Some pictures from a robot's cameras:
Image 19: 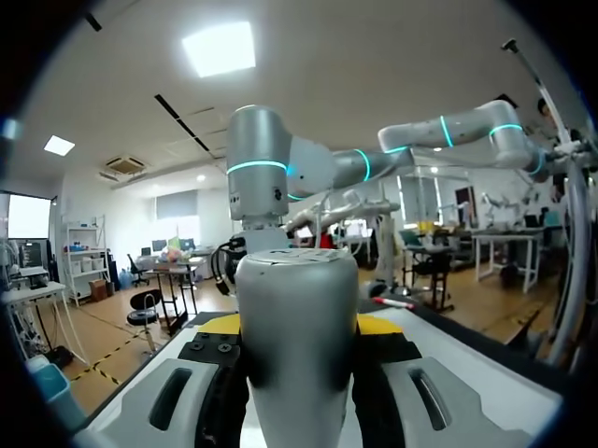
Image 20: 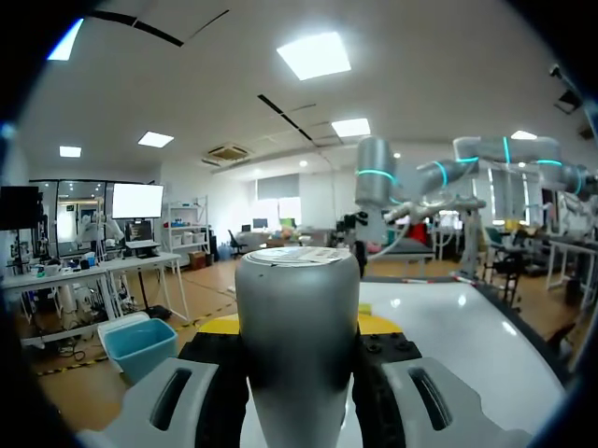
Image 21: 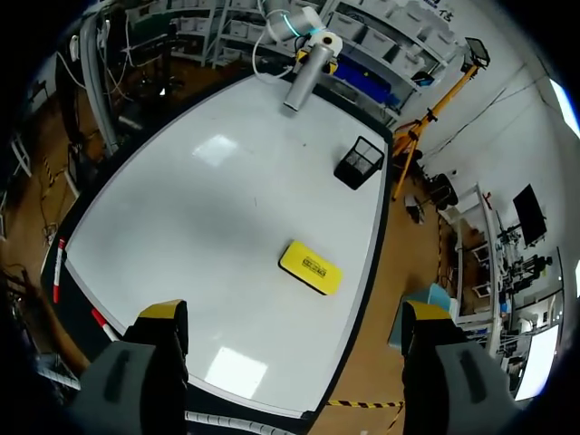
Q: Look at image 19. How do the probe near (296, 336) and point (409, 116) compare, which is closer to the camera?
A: The probe near (296, 336).
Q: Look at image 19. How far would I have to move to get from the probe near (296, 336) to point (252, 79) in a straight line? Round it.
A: 2.3 m.
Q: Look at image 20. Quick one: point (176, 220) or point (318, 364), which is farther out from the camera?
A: Point (176, 220).
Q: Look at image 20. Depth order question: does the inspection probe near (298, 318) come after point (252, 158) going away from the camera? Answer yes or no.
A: No.
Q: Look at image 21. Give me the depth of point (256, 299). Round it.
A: 0.3 m.
